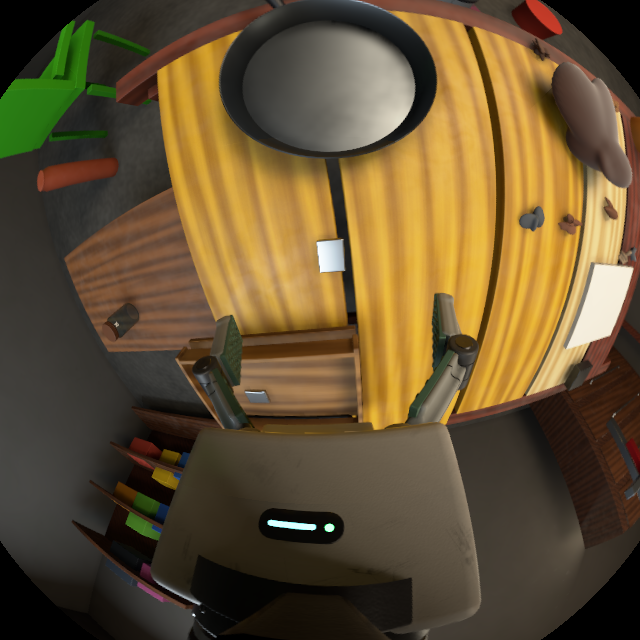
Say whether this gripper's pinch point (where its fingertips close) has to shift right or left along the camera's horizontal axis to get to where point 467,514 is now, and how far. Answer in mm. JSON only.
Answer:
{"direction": "right", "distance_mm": 24}

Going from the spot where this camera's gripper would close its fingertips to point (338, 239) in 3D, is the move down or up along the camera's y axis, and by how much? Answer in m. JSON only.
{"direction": "up", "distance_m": 0.100}

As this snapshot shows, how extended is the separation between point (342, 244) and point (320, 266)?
1.64 inches

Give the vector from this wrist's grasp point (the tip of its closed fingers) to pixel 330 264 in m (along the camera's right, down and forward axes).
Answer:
(0.005, -0.072, 0.143)

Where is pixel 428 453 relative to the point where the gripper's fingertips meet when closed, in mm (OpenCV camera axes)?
(18, 34, -111)

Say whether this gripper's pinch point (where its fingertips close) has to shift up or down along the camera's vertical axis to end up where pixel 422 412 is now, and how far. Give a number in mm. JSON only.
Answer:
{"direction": "down", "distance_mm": 35}

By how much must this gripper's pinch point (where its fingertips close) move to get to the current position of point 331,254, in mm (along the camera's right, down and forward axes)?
(6, -83, 136)

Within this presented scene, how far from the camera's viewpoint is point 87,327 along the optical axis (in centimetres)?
142.1

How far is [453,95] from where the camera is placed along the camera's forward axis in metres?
0.164

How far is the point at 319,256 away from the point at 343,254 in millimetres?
31

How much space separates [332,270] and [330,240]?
4.1 cm

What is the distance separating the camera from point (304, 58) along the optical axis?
154mm

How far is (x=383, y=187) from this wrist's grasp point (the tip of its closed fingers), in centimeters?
19.8

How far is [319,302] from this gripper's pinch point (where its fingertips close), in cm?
18.6

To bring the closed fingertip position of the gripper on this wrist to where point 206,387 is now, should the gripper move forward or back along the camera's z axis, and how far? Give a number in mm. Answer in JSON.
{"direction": "back", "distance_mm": 48}

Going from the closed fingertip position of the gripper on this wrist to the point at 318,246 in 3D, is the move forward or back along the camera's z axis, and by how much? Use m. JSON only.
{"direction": "forward", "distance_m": 0.131}

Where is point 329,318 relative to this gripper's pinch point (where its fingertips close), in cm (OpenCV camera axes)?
(0.6, -0.1, 19.7)

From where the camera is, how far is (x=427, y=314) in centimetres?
33.9

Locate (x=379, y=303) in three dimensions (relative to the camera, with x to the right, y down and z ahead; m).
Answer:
(0.087, -0.024, 0.336)

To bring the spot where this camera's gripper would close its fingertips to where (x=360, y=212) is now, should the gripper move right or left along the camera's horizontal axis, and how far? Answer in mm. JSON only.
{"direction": "right", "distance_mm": 42}
